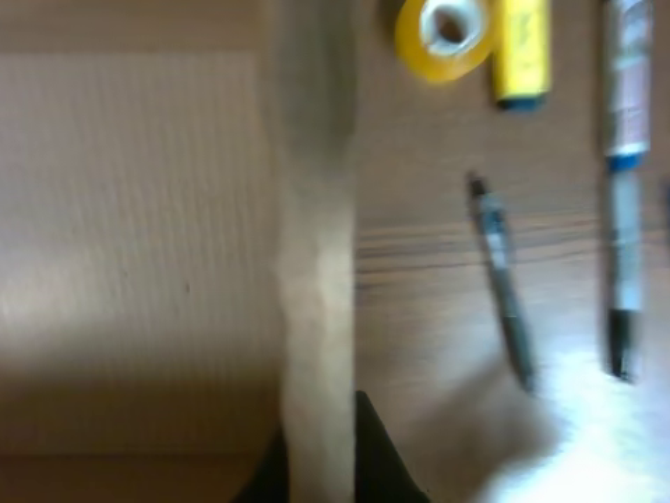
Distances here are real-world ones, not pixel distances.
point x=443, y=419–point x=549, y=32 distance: 25.1 cm
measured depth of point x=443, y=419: 29.4 cm
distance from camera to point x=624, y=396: 30.5 cm
